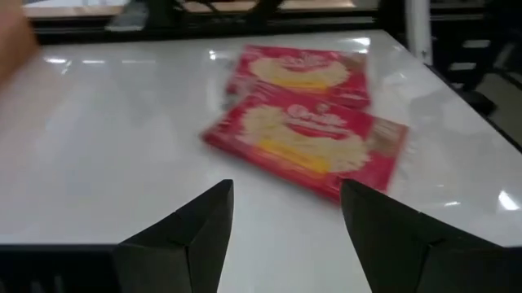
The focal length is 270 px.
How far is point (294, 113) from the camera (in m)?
0.256
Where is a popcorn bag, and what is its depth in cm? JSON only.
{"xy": [316, 142], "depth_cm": 22.9}
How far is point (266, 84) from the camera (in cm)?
29.1
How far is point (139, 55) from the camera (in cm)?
37.0
